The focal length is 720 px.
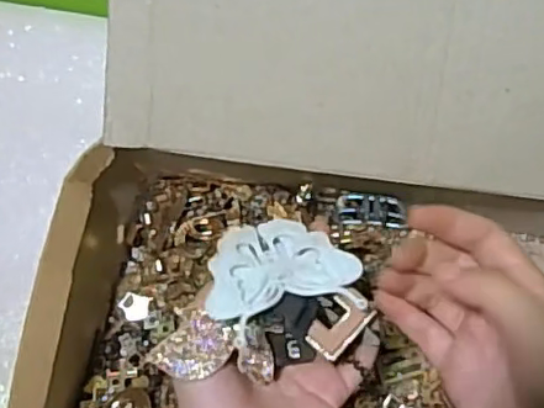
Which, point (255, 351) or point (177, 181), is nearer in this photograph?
point (255, 351)

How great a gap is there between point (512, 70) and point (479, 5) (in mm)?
42

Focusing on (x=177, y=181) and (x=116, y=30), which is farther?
(x=177, y=181)

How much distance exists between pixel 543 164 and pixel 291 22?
17.0 centimetres

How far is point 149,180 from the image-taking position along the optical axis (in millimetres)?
536

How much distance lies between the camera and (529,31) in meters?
0.390

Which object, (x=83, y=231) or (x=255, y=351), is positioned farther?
(x=83, y=231)

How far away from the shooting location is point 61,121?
57.9 cm

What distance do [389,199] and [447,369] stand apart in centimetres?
18.6

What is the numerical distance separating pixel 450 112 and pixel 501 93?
0.031 metres

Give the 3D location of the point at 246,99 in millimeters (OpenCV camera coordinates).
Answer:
(-15, -63, 432)

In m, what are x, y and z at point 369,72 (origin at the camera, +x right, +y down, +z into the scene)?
(0.057, -0.077, 0.413)

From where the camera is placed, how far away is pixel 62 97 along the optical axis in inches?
23.05

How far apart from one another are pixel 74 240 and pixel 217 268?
0.128 metres

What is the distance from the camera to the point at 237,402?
35.7cm

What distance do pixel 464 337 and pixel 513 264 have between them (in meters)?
0.047

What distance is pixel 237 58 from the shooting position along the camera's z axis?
0.425 m

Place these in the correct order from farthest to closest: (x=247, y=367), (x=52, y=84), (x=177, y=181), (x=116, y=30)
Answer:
1. (x=52, y=84)
2. (x=177, y=181)
3. (x=116, y=30)
4. (x=247, y=367)

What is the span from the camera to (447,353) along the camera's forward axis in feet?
1.080

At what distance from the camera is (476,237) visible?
31.5 centimetres

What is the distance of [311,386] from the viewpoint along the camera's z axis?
383mm

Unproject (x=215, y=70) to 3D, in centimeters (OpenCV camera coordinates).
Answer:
(-3.3, -7.9, 42.8)

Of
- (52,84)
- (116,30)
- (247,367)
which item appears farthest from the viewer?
(52,84)
